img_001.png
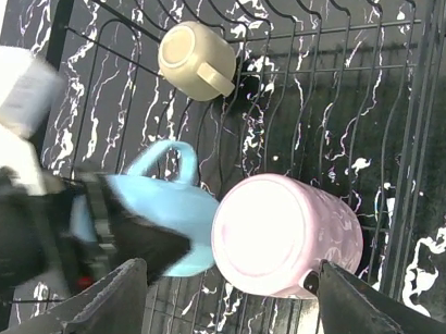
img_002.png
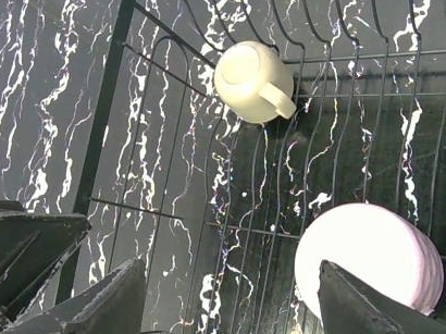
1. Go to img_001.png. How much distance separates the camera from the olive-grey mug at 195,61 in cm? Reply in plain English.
38.3 cm, roughly.
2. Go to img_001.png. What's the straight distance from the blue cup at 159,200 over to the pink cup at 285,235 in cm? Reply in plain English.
About 9.2 cm apart.
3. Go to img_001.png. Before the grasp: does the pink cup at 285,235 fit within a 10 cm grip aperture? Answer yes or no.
Yes.
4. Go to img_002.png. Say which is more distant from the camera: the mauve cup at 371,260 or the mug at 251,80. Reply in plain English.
It's the mug.
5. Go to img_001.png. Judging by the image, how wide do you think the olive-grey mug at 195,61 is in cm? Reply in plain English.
I'd estimate 8.2 cm.
